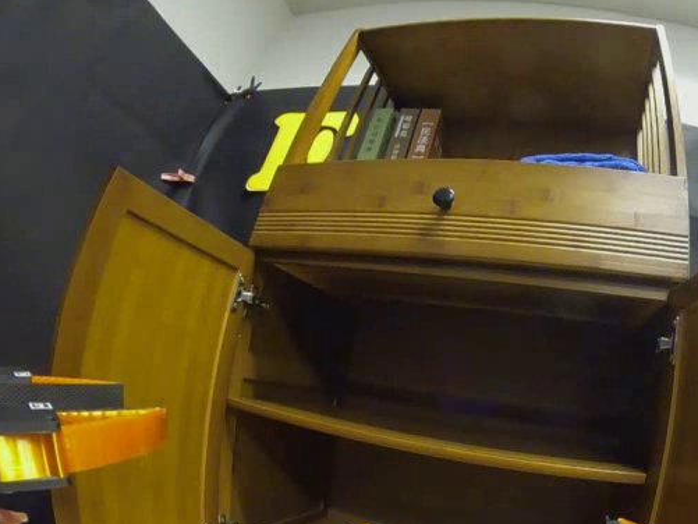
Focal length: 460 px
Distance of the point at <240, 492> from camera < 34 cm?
No
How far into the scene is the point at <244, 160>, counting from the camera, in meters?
1.297 m
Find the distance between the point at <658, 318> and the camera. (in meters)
0.458 m
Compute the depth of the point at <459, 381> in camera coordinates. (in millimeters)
818 mm
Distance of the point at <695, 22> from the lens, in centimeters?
148.8 cm
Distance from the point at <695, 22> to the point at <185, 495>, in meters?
2.799 m
